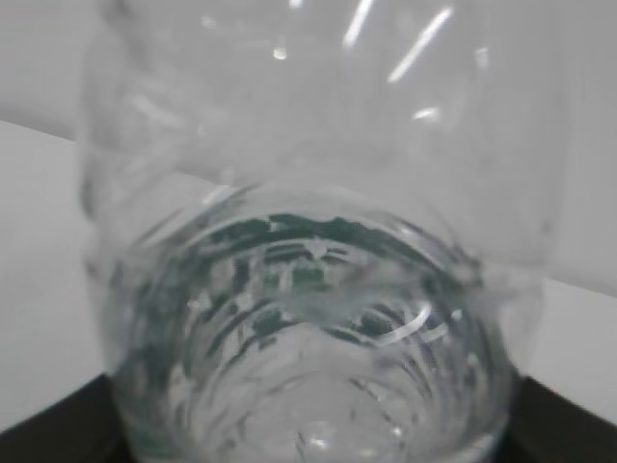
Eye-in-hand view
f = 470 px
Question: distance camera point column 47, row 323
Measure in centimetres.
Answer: Roughly 31.7 cm.

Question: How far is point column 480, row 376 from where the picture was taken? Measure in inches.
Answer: Roughly 3.2 in.

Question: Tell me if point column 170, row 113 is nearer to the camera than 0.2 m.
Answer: No.

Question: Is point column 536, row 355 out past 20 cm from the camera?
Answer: Yes.

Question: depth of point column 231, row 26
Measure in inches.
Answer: Roughly 13.7 in.

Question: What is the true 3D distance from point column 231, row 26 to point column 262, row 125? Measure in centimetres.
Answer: Roughly 7.5 cm.

